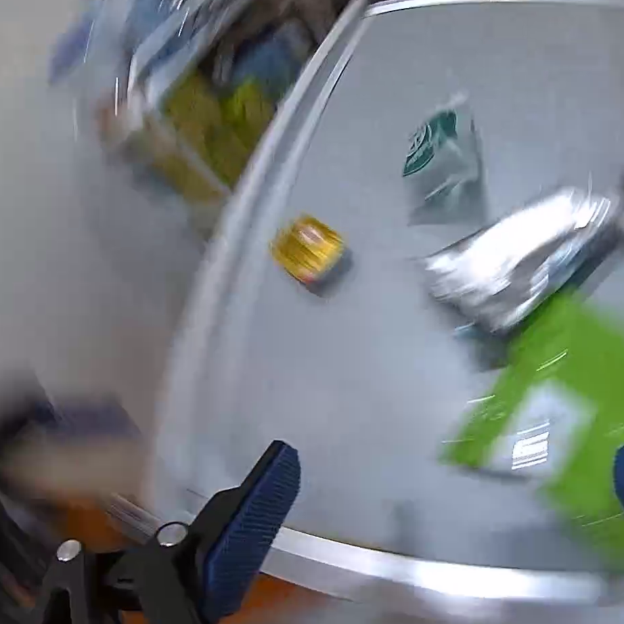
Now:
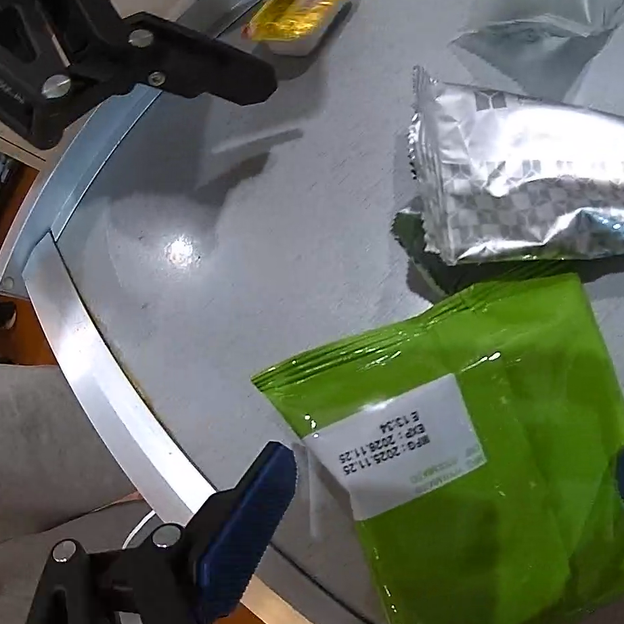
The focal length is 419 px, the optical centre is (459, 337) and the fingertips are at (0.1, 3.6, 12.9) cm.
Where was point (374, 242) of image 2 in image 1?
[449, 360]
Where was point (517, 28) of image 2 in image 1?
[437, 193]
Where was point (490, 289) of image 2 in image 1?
[528, 331]
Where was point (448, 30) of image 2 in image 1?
[404, 221]
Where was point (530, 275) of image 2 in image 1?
[545, 314]
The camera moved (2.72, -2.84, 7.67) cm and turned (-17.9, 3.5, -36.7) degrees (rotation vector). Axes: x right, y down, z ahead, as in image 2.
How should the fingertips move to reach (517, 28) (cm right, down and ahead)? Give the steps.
Same point in image 1: (437, 193)
Lens distortion: too large to triangulate
Depth by eye ≈ 11.9 cm
Right of the camera ≈ 2.1 cm
Down from the camera ≈ -11.1 cm
Offset = (right, down, depth) - fingertips = (2.1, -11.1, 11.9) - (0.1, 3.6, 12.9) = (2.0, -14.7, -1.0) cm
Is that point where the fingertips would close? no
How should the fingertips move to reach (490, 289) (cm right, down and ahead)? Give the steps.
Same point in image 1: (528, 331)
Lens distortion: small
Corrected for the turn = (528, 331) rotated by (17.9, -3.5, 36.7) degrees = (537, 242)
Disparity in x = 537 - 490 = 47 px
Pixels from centre = 537 - 459 = 78 px
Depth = (focal length × move right - pixels from centre × move ahead) / disparity = (419 × 2.72 - 78 × 7.67) / 47 = (1139.68 - 598.26) / 47 = 541.42 / 47 = 11.5 cm
Right of the camera = (x - centre x) × depth / focal length = (490 - 459) × 11.5 / 419 = 0.9 cm
Down from the camera = (y - centre y) × depth / focal length = (289 - 337) × 11.5 / 419 = -1.3 cm
Offset = (right, down, depth) - fingertips = (0.9, -1.3, 11.5) - (0.1, 3.6, 12.9) = (0.8, -4.9, -1.4) cm
Is that point where the fingertips would close? no
